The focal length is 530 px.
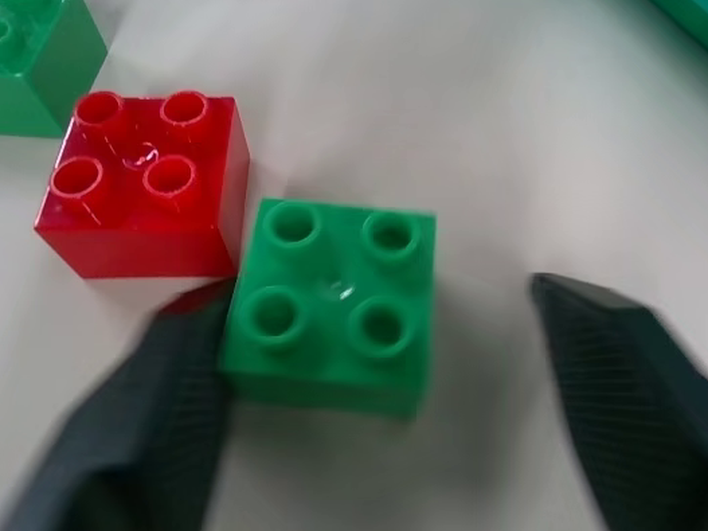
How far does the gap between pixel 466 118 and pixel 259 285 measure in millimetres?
73

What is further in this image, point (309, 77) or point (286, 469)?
point (309, 77)

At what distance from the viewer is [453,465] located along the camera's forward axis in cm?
9.3

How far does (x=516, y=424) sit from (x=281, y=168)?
73 millimetres

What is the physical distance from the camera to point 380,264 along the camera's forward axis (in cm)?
8.5

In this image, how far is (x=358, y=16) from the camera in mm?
147

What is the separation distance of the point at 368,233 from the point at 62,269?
69mm

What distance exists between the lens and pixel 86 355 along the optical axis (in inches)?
4.05

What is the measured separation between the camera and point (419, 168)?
122 mm

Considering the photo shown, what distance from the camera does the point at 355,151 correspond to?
0.406ft

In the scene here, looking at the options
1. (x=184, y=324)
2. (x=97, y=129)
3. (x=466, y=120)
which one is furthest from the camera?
(x=466, y=120)

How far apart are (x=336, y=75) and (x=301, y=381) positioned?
0.284 feet

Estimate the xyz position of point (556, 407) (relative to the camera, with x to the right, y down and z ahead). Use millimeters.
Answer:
(37, 26, 96)

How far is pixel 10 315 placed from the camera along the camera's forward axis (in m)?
0.107

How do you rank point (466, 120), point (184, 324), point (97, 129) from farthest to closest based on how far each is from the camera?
1. point (466, 120)
2. point (97, 129)
3. point (184, 324)

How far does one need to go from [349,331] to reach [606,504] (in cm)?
4.4

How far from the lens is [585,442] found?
0.265 feet

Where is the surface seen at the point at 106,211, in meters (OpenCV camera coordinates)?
(-0.043, -0.009, 0.093)

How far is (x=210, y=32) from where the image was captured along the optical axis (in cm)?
14.3

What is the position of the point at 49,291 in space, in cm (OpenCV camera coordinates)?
(-6.3, 0.5, 11.0)

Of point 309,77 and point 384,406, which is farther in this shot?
point 309,77

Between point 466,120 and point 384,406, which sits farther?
point 466,120

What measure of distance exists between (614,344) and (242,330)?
0.174ft
